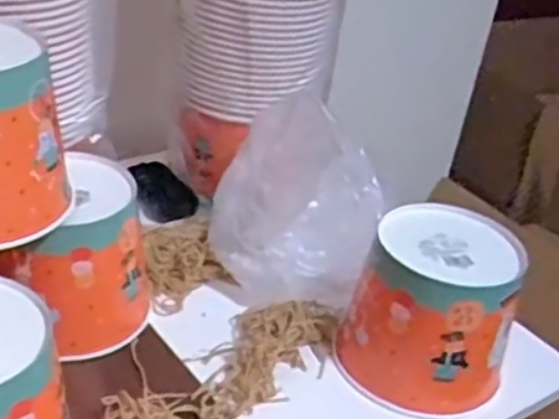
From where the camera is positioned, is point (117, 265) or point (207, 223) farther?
point (207, 223)

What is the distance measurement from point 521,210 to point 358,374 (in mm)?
1155

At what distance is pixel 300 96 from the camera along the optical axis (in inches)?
30.75

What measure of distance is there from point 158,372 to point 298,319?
0.462 ft

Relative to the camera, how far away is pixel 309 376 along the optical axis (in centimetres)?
71.9

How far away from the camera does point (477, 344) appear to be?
67.5 cm

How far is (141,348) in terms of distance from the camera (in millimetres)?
724

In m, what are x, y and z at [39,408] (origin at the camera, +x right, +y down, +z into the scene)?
(-0.165, 0.136, 0.519)

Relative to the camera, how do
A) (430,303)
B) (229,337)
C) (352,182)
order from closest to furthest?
(430,303) < (229,337) < (352,182)

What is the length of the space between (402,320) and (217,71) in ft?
1.15

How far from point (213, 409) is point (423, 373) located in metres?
0.19

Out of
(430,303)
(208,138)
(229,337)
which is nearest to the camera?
(430,303)

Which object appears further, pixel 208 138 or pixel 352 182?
pixel 208 138

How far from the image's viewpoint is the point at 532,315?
1.58 m

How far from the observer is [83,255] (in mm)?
662

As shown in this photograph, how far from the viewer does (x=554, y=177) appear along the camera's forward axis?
165.4 centimetres

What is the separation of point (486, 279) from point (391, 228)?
3.62 inches

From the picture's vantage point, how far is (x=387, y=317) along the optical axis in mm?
683

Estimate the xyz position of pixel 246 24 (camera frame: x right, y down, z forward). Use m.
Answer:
(-0.035, -0.189, 0.818)

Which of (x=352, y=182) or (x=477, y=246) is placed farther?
(x=352, y=182)

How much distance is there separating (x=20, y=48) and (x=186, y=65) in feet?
0.96

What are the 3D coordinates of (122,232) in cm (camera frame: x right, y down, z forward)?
(-13.8, 2.0, 68.0)

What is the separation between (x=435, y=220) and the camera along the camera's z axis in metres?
0.73
